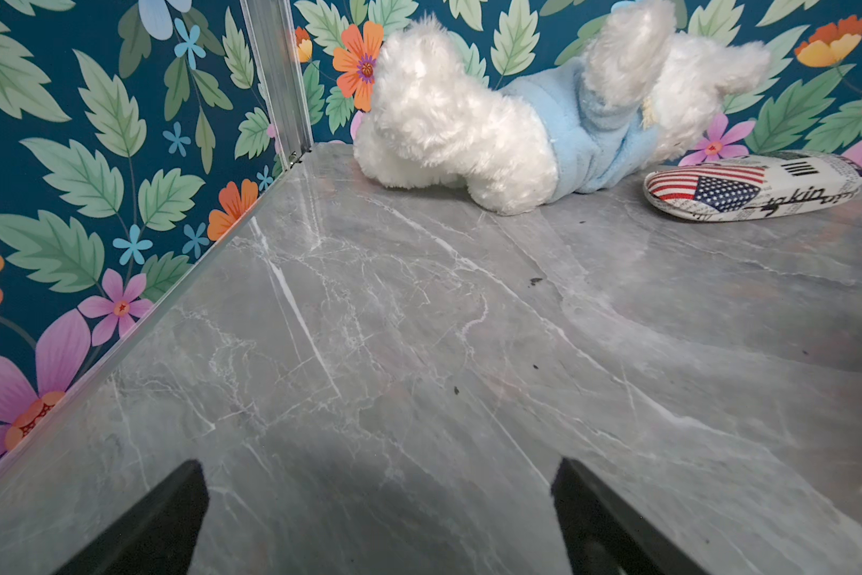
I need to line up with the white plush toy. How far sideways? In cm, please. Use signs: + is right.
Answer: 12.5
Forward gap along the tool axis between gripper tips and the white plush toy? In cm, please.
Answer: 23.1
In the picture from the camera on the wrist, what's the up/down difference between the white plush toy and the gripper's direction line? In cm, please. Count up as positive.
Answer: 5.1
